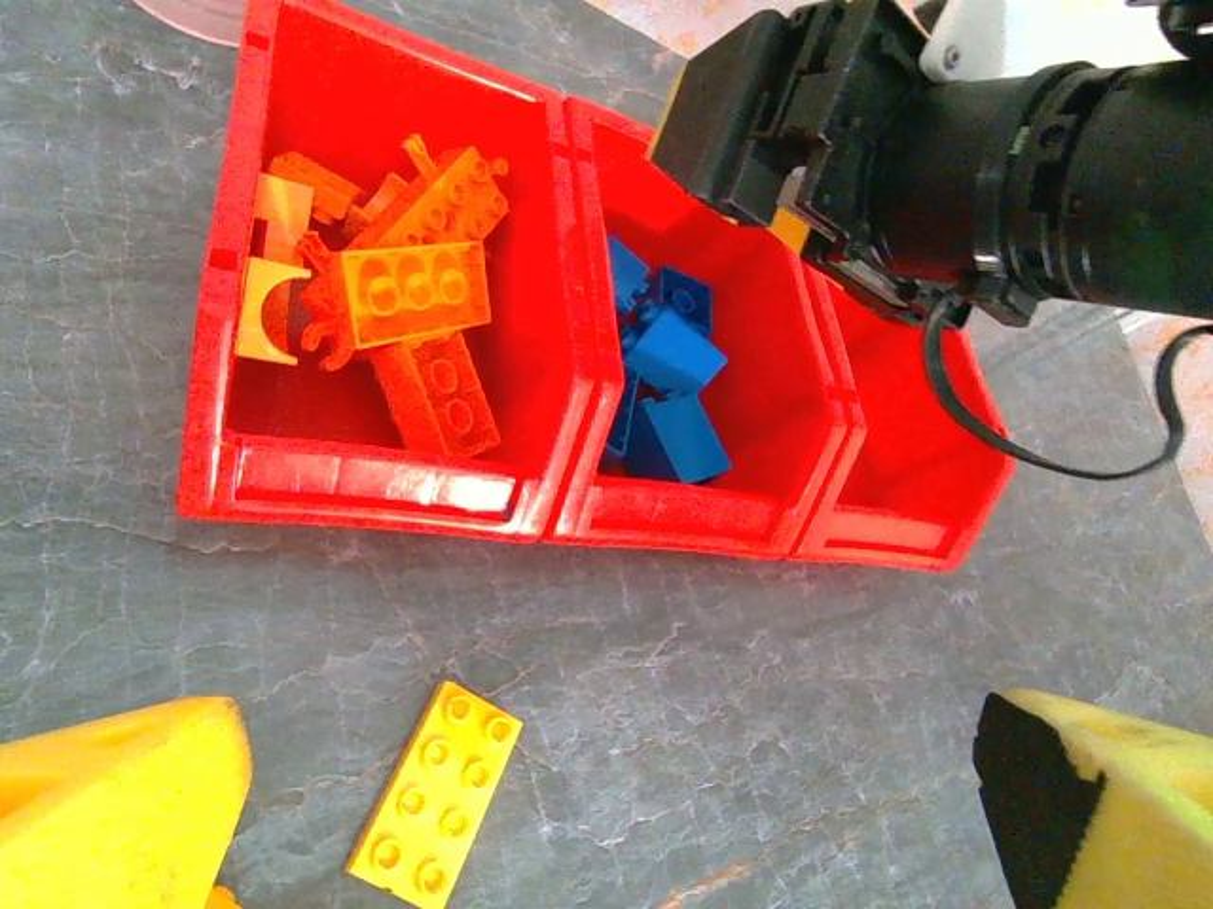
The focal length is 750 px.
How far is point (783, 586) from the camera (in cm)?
36.6
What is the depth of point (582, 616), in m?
0.303
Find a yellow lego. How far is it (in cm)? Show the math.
Location: (414, 843)
Opposite edges: (394, 775), (482, 819)
Apparent size = sqrt((482 - 394)^2 + (819 - 775)^2) = 98 px
Real size ≈ 3.3 cm
Depth = focal length * real size / apparent size = 750 * 3.3 / 98 = 25.3 cm
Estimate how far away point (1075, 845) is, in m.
0.075
